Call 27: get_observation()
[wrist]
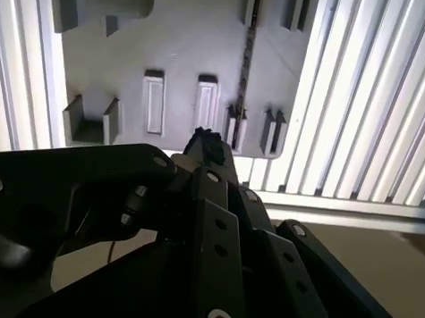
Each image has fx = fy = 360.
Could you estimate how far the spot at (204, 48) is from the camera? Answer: 0.300m
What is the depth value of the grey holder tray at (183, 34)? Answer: 0.294m
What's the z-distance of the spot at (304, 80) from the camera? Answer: 0.323m
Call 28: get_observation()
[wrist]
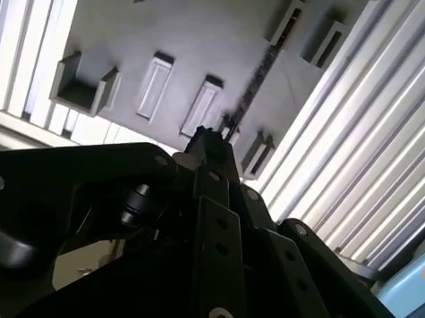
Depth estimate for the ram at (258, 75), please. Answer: 0.304m
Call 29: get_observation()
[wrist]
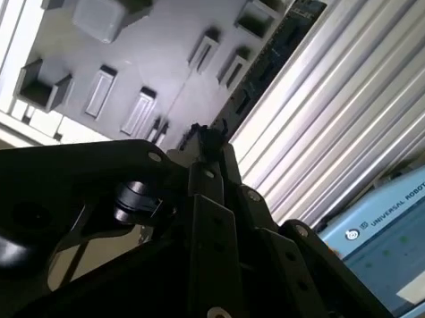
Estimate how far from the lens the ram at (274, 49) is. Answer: 0.145m
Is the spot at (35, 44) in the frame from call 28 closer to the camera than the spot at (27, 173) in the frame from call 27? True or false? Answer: false
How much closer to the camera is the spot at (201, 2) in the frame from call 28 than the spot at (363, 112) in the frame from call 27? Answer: 0.061m
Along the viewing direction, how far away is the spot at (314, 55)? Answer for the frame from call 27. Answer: 0.312m
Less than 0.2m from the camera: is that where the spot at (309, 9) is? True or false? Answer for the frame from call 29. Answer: true
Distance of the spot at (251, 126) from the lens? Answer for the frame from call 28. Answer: 0.324m
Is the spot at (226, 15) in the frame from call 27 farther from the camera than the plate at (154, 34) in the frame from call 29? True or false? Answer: false
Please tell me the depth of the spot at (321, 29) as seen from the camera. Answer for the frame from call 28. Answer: 0.288m
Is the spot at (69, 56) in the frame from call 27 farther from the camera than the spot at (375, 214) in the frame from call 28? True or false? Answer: false
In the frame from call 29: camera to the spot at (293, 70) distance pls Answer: 0.380m
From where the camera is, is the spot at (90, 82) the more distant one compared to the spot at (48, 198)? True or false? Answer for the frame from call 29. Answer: true
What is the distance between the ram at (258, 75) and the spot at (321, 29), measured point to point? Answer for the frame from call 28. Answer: 0.061m
